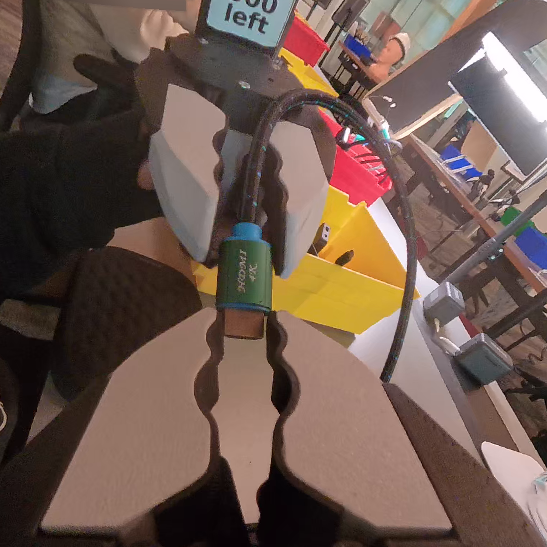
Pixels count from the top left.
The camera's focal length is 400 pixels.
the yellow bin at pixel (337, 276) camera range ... 46.4 cm
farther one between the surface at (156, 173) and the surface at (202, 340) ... the surface at (156, 173)
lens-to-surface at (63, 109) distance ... 99.7 cm
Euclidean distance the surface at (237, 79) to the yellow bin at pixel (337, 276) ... 28.9 cm
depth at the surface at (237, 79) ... 20.7 cm
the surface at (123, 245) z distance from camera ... 42.4 cm
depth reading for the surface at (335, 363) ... 10.0 cm
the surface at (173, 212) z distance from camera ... 14.4 cm
